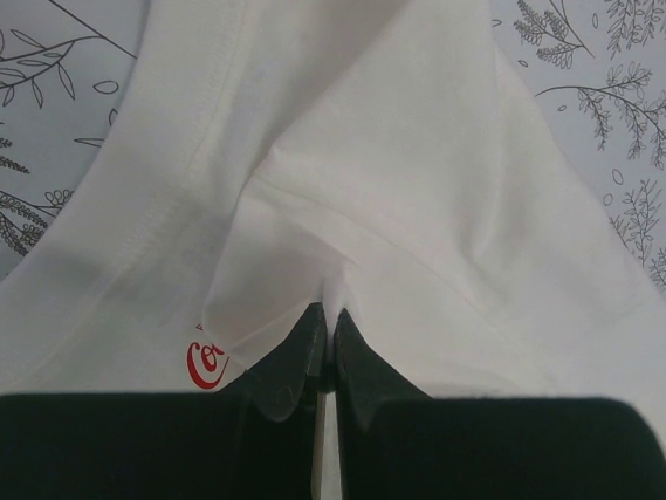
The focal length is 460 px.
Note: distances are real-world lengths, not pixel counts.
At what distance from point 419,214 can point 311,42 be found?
7.6cm

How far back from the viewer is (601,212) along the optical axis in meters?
0.221

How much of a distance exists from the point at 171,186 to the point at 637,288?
0.251 metres

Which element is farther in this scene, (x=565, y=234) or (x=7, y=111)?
(x=565, y=234)

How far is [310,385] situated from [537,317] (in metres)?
0.185

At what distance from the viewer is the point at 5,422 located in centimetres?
3.2

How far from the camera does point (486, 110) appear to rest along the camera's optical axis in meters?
0.174

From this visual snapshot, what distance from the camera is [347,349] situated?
10.2 centimetres

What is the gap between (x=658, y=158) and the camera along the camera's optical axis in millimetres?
226

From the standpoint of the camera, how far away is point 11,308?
13.8cm

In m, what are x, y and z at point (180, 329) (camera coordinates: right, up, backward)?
(-0.055, -0.029, -0.164)

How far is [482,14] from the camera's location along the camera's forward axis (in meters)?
0.159

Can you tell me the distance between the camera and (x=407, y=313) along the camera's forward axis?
200 mm

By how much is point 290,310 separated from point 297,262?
19mm

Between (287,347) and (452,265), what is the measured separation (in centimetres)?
11.4

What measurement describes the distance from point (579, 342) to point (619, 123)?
12.1cm

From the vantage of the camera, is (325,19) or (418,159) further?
(418,159)

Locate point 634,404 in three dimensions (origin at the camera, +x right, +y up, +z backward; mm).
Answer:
(202, -103, -301)

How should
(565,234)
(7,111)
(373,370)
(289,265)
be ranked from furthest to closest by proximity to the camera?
1. (565,234)
2. (289,265)
3. (7,111)
4. (373,370)

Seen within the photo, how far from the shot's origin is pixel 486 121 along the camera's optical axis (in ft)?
0.576

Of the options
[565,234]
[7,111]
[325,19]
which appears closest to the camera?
[7,111]

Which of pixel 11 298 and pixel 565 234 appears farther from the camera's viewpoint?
pixel 565 234

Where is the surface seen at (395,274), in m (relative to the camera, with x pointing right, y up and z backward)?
(0.025, -0.010, -0.188)
